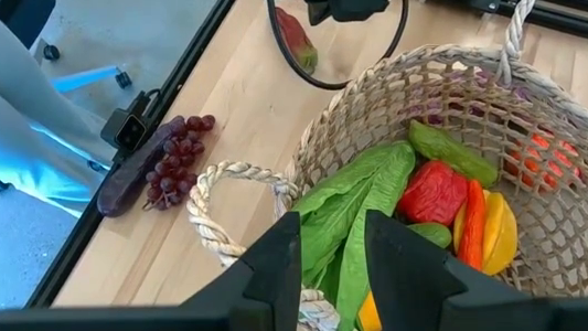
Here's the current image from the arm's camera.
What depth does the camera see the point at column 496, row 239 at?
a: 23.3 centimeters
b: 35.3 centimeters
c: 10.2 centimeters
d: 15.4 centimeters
b
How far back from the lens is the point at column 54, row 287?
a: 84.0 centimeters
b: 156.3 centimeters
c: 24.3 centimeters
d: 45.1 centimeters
d
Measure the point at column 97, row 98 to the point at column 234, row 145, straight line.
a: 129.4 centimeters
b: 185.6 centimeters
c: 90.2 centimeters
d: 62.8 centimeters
a
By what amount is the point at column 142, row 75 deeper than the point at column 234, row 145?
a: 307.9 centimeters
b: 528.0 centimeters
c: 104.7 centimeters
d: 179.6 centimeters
c
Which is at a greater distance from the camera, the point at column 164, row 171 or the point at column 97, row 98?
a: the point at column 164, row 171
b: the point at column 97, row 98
b
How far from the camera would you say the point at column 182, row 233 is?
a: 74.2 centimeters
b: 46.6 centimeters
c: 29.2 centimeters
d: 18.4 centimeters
b
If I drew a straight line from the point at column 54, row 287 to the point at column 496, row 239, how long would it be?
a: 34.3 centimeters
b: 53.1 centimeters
b
